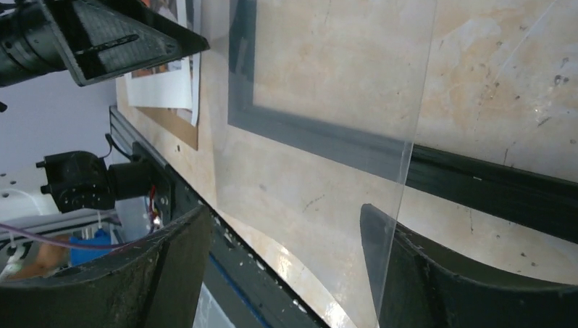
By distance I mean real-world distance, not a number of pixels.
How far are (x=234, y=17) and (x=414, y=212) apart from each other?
245 millimetres

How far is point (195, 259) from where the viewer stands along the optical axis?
0.397 feet

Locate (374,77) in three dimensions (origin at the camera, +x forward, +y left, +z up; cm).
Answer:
(19.7, -5.4, 5.5)

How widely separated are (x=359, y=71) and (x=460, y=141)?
0.08 m

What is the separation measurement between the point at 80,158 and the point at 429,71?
494 mm

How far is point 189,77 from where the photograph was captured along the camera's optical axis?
395 mm

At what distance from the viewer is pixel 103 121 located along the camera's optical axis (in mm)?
762

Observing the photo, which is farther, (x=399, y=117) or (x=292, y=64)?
(x=292, y=64)

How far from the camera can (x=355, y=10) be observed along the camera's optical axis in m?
0.20

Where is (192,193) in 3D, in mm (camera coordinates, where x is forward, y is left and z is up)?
(445, 137, -42)

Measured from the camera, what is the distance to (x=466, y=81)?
15.6cm

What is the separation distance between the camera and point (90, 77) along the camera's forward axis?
0.26 metres

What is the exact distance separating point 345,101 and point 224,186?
0.666 feet

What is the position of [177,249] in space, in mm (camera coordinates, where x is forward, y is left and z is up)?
(102, 36, -28)

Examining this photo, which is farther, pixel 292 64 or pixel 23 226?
pixel 23 226

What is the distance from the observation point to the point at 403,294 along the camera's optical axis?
0.09m

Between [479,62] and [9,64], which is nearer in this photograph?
[479,62]

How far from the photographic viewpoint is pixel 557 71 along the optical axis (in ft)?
0.42

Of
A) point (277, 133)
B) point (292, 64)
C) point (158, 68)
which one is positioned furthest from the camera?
point (158, 68)

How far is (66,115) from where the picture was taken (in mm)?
708

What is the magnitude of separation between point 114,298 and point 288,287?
9.99 inches

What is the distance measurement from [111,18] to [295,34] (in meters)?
0.15

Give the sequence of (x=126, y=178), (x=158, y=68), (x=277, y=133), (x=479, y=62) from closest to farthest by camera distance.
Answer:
(x=479, y=62)
(x=277, y=133)
(x=158, y=68)
(x=126, y=178)
